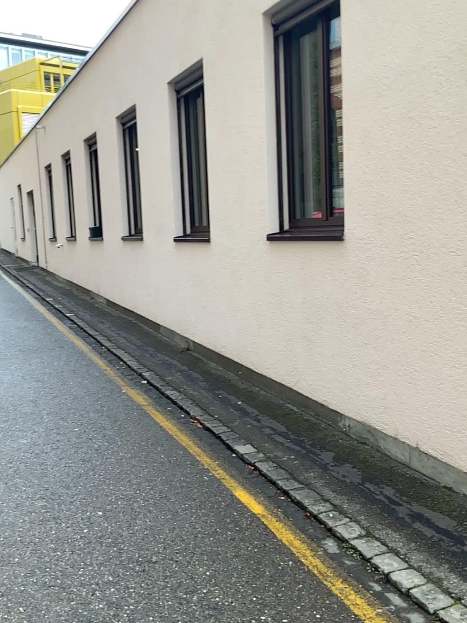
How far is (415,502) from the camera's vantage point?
3.74 m

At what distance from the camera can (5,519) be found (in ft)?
11.9

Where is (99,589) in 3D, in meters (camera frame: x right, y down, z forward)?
(-0.56, 1.16, 2.98)

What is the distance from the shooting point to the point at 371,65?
4238 mm

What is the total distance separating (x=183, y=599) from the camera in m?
2.92

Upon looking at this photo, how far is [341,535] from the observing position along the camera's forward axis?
349 centimetres

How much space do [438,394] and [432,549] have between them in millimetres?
932

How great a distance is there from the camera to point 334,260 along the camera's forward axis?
16.0 feet

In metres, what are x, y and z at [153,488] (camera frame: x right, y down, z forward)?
(-0.46, 1.01, 4.09)

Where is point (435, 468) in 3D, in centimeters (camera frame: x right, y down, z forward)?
(113, 88, 403)

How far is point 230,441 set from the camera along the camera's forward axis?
194 inches

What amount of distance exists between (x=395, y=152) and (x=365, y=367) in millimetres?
1374

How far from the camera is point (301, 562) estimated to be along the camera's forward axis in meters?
3.25

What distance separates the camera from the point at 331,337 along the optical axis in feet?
16.3

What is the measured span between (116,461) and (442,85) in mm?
2896

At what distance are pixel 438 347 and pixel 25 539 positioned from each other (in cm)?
234
